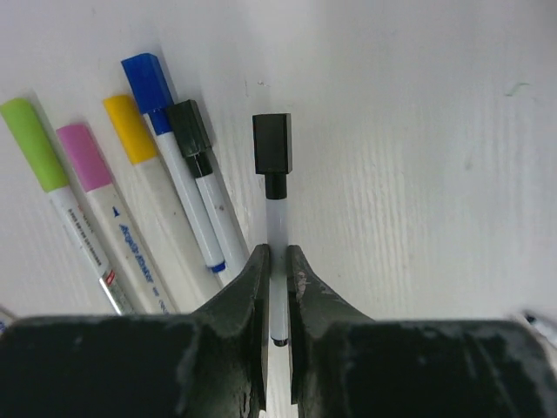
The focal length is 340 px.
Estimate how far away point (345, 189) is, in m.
0.165
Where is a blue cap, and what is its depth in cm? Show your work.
Position in the image: (148, 83)
Edge pixels: (137, 55), (158, 109)
Size in pixels = sqrt((158 - 137)**2 + (109 - 55)**2) = 58 px
Physical size ~ 2.3 cm
Distance = focal length * physical size / size in pixels = 340 * 2.3 / 58 = 13.5 cm
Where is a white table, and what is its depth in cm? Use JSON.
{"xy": [418, 174], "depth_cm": 16.2}
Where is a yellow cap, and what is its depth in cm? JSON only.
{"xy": [130, 129], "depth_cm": 15.0}
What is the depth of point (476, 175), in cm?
16.2
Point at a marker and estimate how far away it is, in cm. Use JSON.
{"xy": [277, 213], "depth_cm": 13.8}
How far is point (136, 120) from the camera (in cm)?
15.2
